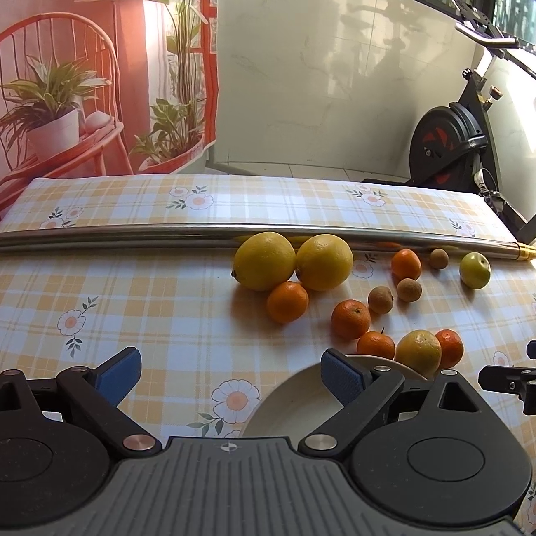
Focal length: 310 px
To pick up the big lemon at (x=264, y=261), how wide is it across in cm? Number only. 6.1
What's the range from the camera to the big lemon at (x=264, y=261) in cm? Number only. 28.4
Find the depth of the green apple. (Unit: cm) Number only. 29.9
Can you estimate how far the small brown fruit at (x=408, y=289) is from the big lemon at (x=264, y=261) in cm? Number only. 16.5
